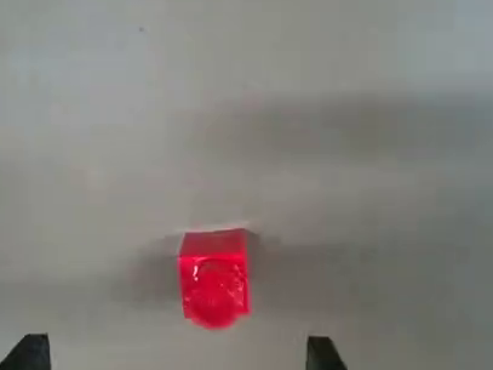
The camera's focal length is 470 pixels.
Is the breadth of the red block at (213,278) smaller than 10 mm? No.
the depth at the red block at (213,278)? That's 21.2 cm.
